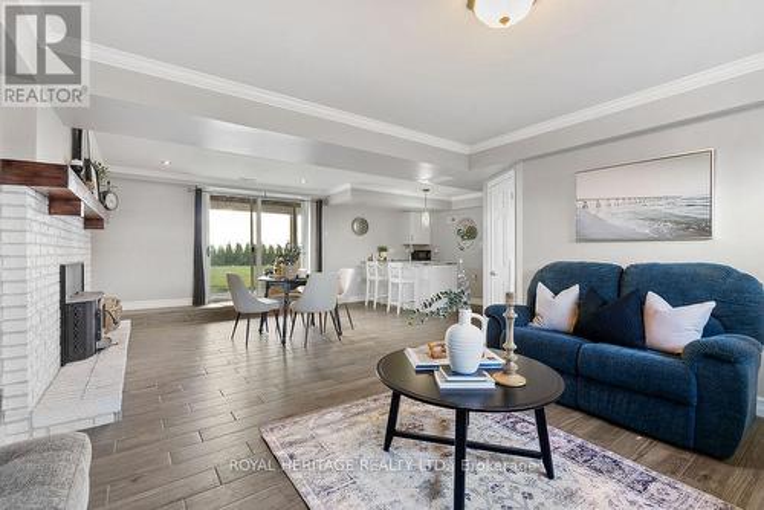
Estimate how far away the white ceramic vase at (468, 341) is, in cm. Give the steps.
Endpoints: (467, 308), (463, 374)
Physical size: about 32.2 cm
Size in the image = sqrt((467 - 463)^2 + (374 - 308)^2) = 66 px
Focal length: about 350 px
Depth = focal length * physical size / size in the image = 350 * 32.2 / 66 = 170.8 cm
